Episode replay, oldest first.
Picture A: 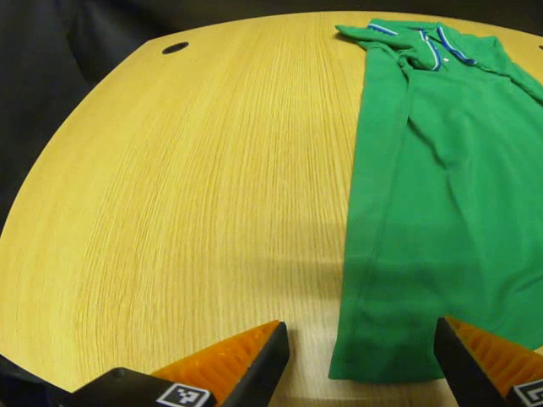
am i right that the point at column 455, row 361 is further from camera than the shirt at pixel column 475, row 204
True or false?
false
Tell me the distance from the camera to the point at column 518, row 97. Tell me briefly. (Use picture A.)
8 in.
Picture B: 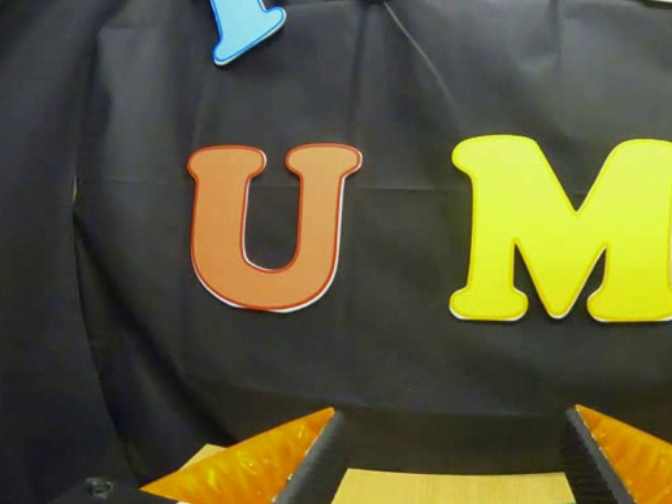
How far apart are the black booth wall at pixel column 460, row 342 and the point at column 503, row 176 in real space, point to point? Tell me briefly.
Looks like 10 in.
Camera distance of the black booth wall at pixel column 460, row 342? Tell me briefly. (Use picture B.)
20 in.
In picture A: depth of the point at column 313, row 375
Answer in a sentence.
I'd say 5 in.
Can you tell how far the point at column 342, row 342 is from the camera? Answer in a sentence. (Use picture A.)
It's roughly 5 in from the lens.
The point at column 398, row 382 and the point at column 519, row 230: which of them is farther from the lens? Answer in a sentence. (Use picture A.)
The point at column 519, row 230 is further away.
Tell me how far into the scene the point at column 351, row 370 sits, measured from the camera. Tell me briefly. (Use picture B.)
Depth: 22 in.
